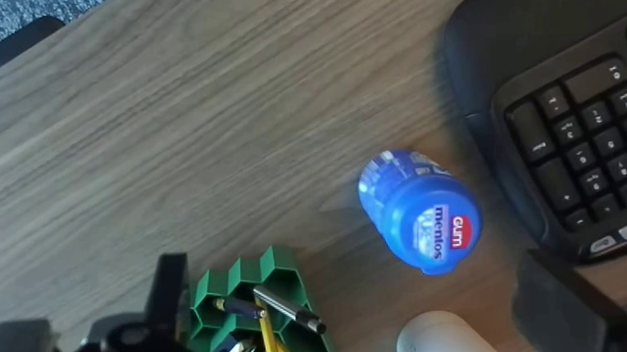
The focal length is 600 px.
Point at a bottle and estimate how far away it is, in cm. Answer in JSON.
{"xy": [419, 212], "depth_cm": 33.7}
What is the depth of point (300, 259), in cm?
45.5
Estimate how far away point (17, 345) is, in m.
0.105
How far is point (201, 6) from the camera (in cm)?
39.8
